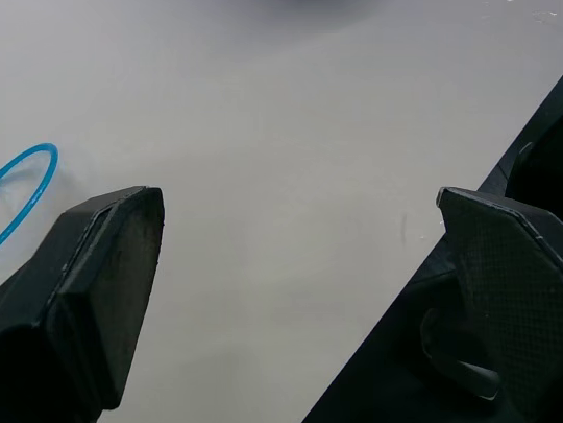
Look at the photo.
> From where this photo was taken, how far away is the surface at (474, 282) in cm?
8.4 cm.
> Is the surface at (515, 267) less than 3 cm away from where the picture was taken?
No.
> What depth would a depth sensor at the camera report for the surface at (502, 310) in cm?
7.5 cm.
> depth of the surface at (489, 237)
(in cm)
7.9 cm.
> how far away is the surface at (90, 219) from the camera in this shot
(in cm)
6.9 cm.
> What distance separates the surface at (112, 379) from the camera in cm?
6.6 cm.
> Taking 10 cm as the threshold, is the surface at (515, 315) beyond it from the camera?
No.
